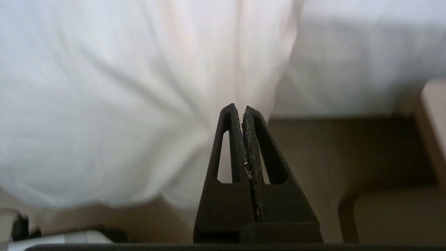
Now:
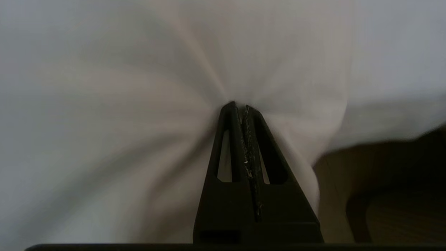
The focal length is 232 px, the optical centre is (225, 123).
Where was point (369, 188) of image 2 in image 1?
[361, 193]
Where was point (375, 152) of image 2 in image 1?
[370, 161]
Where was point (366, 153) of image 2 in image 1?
[361, 160]
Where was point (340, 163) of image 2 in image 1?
[336, 165]
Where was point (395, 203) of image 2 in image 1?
[380, 196]
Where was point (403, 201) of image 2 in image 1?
[387, 194]
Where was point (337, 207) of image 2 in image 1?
[328, 205]
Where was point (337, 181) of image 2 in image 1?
[331, 180]
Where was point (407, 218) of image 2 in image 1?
[388, 207]
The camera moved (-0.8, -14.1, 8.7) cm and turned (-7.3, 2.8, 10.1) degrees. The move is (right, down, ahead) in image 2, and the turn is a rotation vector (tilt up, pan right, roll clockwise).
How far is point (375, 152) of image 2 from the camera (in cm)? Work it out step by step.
Same point in image 1: (370, 161)
Lens distortion: small
Without the rotation = (370, 161) rotated by (7.3, -2.8, -10.1) degrees = (356, 107)
Shift in y = 107 - 152 = -45 px
Pixels from centre = 107 - 123 = -16 px
Depth = (focal length * move down - pixels from centre * move ahead) / shift = (232 * (-14.1) - (-16) * 8.7) / (-45) = (-3271.2 - (-139.2)) / (-45) = -3132 / (-45) = 69.6 cm
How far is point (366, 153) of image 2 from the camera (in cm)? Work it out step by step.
Same point in image 1: (361, 160)
Lens distortion: small
Without the rotation = (361, 160) rotated by (7.3, -2.8, -10.1) degrees = (347, 107)
Shift in y = 107 - 153 = -46 px
Pixels from centre = 107 - 123 = -16 px
Depth = (focal length * move down - pixels from centre * move ahead) / shift = (232 * (-14.1) - (-16) * 8.7) / (-46) = (-3271.2 - (-139.2)) / (-46) = -3132 / (-46) = 68.1 cm
